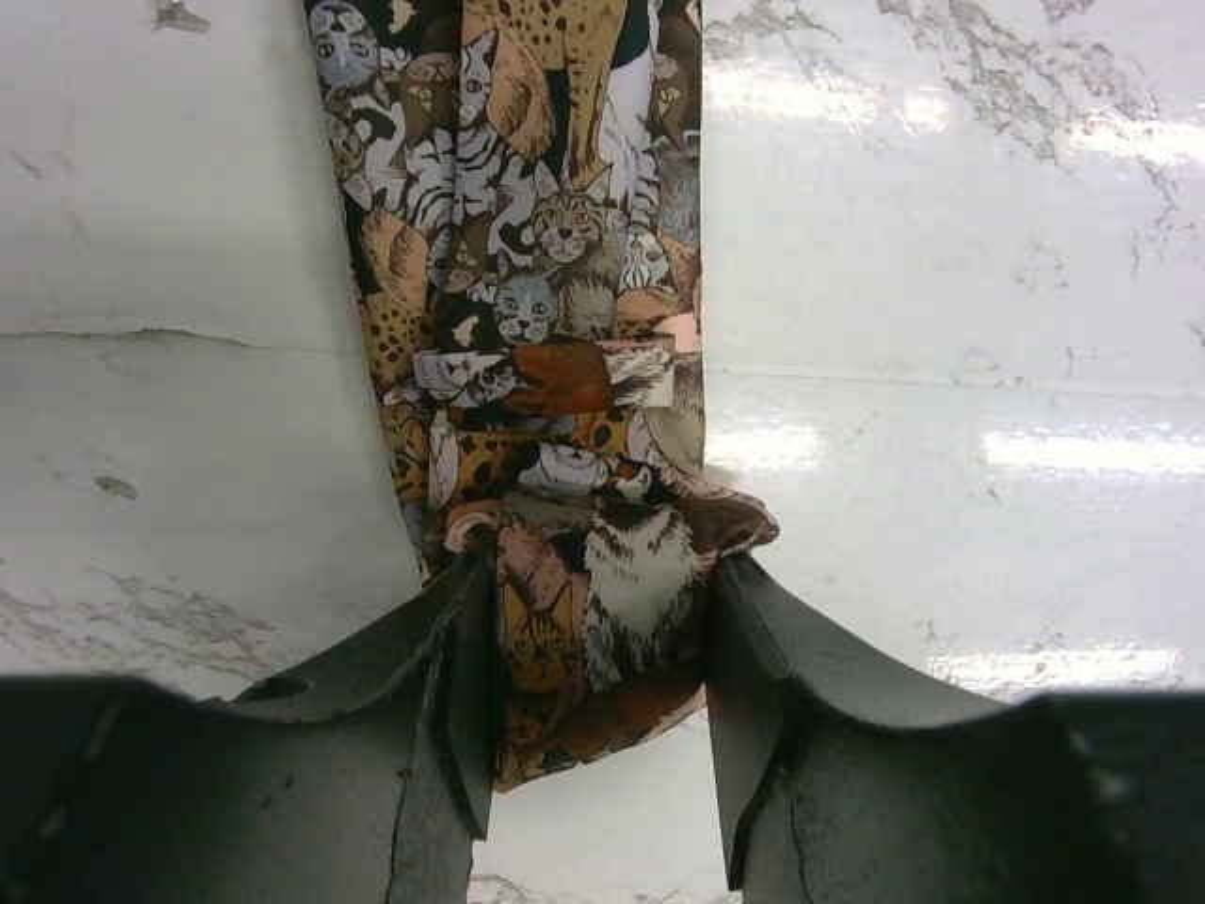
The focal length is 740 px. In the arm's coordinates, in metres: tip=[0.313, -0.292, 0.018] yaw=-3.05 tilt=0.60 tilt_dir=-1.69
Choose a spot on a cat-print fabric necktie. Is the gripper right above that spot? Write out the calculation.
Cat-print fabric necktie: at (516, 136)
Going straight down, the gripper lands at: (597, 524)
Error right in the picture ≈ -0.015 m
Error up in the picture ≈ 0.076 m
Picture right, in the arm's axes = (cos(yaw), sin(yaw)) = (cos(-3.05), sin(-3.05)) = (-0.996, -0.091)
Picture up, in the arm's axes = (-sin(yaw), cos(yaw)) = (0.091, -0.996)
Move = error right * picture right + error up * picture up = -0.015 * (-0.996, -0.091) + 0.076 * (0.091, -0.996) = (0.022, -0.074) m
Goal = tip + move = (0.313, -0.292) + (0.022, -0.074) = (0.335, -0.366) m
Distance to move = sqrt(0.022^2 + (-0.074)^2) = 0.077 m
Lined up (within 0.02 m)? 0.077 >= 0.02, so no
